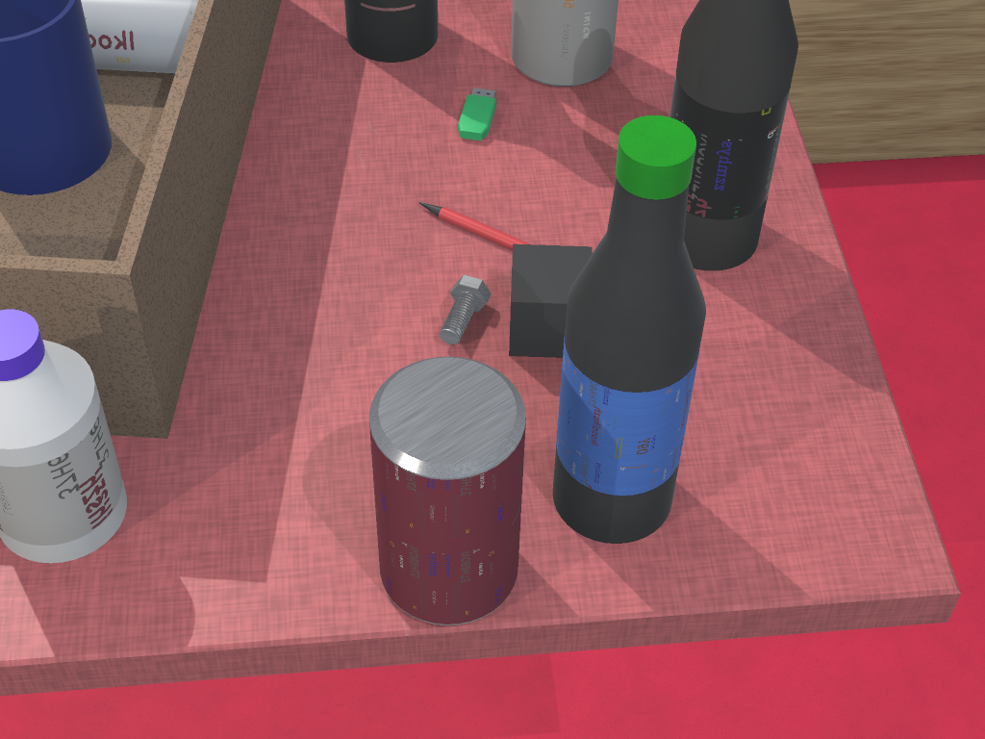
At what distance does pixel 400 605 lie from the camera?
28.14 inches

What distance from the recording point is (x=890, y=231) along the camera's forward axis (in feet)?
6.60

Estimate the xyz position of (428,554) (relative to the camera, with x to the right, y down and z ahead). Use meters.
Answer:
(-0.028, 0.081, 0.670)

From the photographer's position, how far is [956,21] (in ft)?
6.33

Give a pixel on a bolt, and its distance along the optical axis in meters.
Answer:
[464,307], 0.830 meters

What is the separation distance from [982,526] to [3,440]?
4.247ft

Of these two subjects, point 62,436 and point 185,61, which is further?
point 185,61

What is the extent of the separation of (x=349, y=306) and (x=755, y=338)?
223 millimetres

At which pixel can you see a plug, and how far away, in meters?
(477, 114), 0.943 meters

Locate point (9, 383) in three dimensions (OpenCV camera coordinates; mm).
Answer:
(-208, 6, 662)

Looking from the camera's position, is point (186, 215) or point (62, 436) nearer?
point (62, 436)

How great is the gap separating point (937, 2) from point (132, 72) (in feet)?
4.08

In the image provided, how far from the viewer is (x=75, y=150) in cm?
88.9

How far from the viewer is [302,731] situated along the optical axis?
1.53 m

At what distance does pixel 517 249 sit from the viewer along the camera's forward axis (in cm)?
81.9

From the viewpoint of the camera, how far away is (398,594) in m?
0.71

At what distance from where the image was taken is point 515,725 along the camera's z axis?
153.9 cm

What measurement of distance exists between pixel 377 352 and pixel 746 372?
0.20 m

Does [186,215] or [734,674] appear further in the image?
[734,674]
